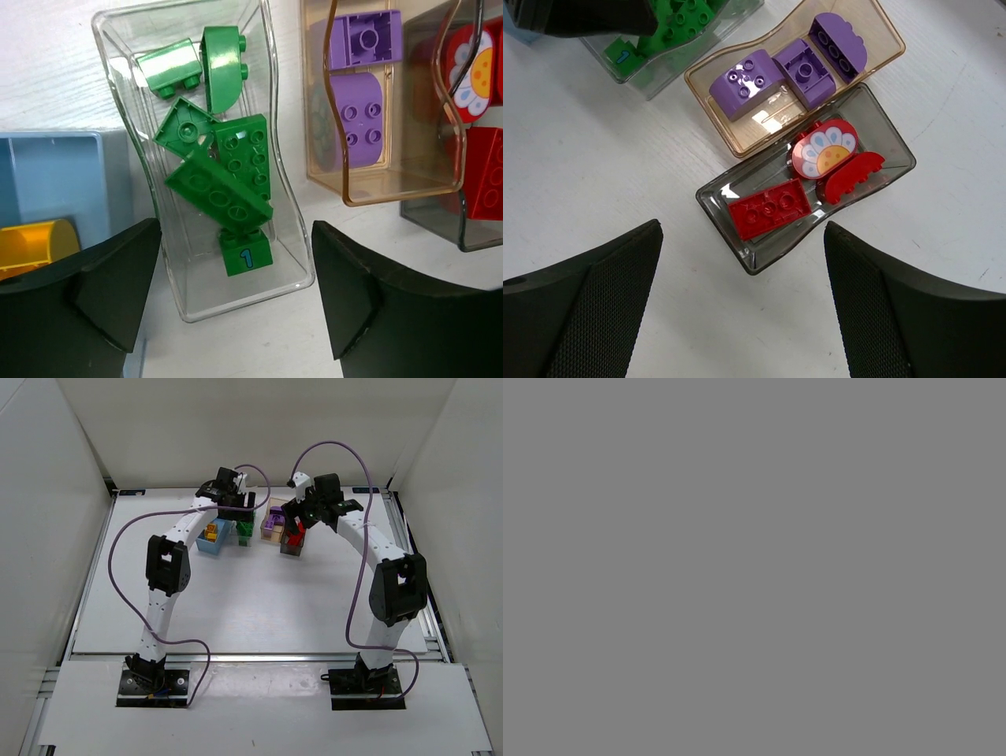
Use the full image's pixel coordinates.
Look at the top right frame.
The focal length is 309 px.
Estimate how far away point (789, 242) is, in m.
0.249
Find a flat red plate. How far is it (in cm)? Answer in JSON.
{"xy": [770, 209], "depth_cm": 25.9}
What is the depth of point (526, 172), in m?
0.300
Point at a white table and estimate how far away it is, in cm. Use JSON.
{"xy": [597, 142], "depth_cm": 30.1}
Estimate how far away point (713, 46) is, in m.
0.300
